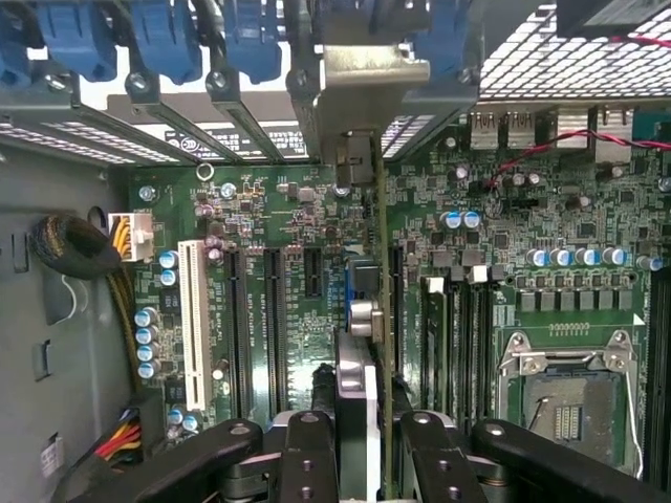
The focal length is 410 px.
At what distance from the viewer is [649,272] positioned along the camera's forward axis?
217 millimetres

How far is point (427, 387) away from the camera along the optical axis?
0.218 metres

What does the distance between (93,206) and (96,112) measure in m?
0.096

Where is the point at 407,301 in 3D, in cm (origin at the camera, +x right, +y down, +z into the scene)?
(3.8, 2.4, 21.6)

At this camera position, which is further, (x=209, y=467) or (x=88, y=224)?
(x=88, y=224)

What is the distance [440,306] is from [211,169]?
0.132 meters

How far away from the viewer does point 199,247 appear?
20.4cm

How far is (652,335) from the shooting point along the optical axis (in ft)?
0.722

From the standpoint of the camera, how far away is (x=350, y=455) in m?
0.114

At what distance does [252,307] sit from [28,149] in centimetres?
11.6

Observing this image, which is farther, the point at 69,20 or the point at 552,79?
the point at 552,79

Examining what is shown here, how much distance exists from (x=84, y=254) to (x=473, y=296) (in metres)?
0.179

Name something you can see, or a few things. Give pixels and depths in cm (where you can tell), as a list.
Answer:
- gpu (356, 345)
- motherboard (283, 211): 21.3 cm

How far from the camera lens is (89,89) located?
0.104 meters

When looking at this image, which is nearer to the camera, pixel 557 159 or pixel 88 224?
pixel 88 224

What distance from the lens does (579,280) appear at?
21.6 cm

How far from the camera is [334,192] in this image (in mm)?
211

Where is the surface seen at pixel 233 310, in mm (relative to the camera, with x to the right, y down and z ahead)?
(-53, 28, 214)
